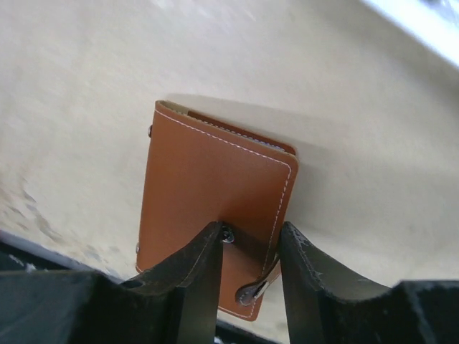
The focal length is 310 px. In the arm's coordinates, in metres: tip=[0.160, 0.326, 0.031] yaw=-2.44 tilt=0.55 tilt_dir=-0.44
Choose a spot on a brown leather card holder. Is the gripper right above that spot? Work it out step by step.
Brown leather card holder: at (211, 180)
Going straight down, the gripper lands at: (253, 229)
Offset right in the image ≈ -0.021 m
Offset up in the image ≈ 0.023 m
Image right, in the arm's axes = (cos(yaw), sin(yaw)) = (cos(-2.44), sin(-2.44)) = (-0.764, -0.645)
Image up, in the arm's axes = (-sin(yaw), cos(yaw)) = (0.645, -0.764)
Move = offset right × image right + offset up × image up = -0.021 × (-0.764, -0.645) + 0.023 × (0.645, -0.764) = (0.031, -0.004) m
New position = tip + move = (0.160, 0.326) + (0.031, -0.004) = (0.191, 0.322) m
Length of the move = √(0.031² + (-0.004)²) = 0.031 m
Lined up (within 0.02 m)? 0.031 ≥ 0.02, so no
